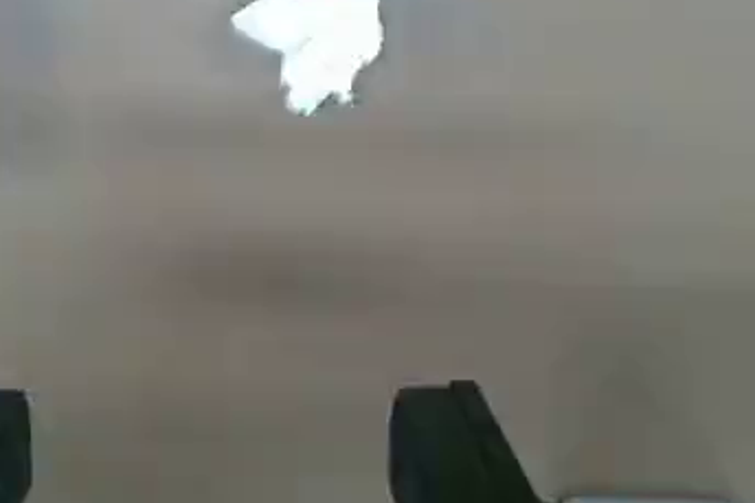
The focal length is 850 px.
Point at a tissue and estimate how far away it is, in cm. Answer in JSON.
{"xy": [310, 47], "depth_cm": 51.4}
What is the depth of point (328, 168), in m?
0.530
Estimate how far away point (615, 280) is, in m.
0.546
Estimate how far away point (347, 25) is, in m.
0.513
